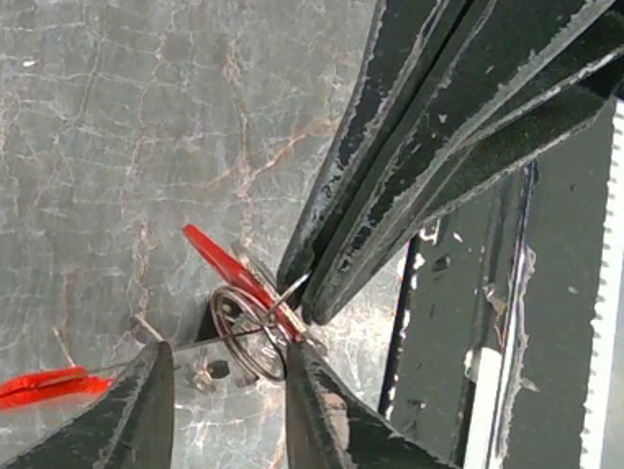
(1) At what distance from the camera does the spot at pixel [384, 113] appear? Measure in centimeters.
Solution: Estimated at 11.8 centimeters.
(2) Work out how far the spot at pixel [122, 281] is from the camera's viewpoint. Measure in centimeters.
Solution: Approximately 34.8 centimeters.
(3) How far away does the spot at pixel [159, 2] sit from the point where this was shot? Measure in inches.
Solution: Roughly 15.4 inches.
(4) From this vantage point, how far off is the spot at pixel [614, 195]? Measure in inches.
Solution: Looks like 17.6 inches.
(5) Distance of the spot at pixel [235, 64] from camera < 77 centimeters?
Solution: yes
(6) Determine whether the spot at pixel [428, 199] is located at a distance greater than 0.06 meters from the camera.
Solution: yes
